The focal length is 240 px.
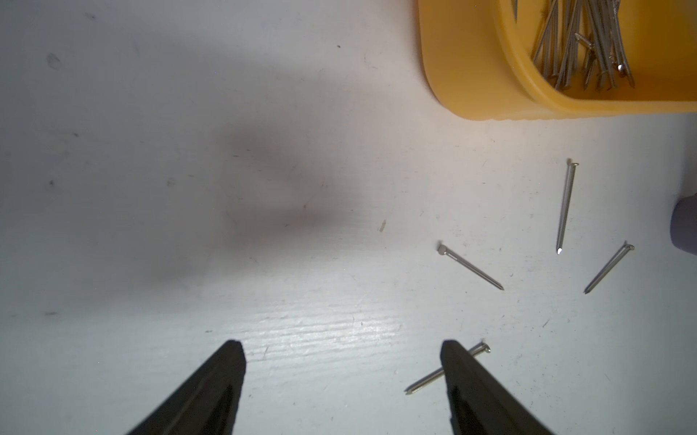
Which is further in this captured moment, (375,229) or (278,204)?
(375,229)

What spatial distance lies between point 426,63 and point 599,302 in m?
0.285

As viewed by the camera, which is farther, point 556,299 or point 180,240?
point 556,299

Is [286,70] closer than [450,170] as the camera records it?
Yes

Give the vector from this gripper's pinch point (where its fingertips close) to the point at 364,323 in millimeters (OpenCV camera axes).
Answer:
(12, 17, 63)

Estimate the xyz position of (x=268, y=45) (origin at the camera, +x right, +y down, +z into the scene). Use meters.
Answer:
(-0.039, -0.081, 0.126)

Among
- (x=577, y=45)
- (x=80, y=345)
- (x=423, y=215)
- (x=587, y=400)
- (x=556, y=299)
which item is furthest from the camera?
(x=587, y=400)

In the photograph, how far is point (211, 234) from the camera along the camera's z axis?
0.125m

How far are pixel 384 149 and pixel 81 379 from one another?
0.613 ft

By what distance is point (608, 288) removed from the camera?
248mm

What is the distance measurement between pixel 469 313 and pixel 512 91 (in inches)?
5.80

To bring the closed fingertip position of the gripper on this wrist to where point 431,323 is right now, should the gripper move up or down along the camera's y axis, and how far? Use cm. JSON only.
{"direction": "down", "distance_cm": 2.5}

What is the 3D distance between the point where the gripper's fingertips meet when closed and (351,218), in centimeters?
7.2

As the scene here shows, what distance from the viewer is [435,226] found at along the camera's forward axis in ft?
0.558

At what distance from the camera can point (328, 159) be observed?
0.141 m

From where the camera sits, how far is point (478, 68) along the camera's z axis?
0.116m

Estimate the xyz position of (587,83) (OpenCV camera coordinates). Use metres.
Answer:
(0.203, -0.102, 0.204)

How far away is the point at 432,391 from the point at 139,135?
9.26 inches

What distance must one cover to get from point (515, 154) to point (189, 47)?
0.728ft

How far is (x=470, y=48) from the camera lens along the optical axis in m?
0.113

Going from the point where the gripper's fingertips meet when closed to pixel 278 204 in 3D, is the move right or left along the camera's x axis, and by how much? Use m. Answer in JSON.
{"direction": "left", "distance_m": 0.037}

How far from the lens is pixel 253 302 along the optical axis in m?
0.134

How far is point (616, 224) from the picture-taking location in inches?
9.62

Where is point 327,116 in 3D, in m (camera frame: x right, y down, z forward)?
(-0.010, -0.052, 0.139)

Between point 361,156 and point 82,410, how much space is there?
7.11 inches

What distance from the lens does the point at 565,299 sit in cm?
22.6

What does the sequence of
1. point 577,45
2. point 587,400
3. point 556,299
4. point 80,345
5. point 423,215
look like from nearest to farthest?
point 80,345
point 423,215
point 577,45
point 556,299
point 587,400
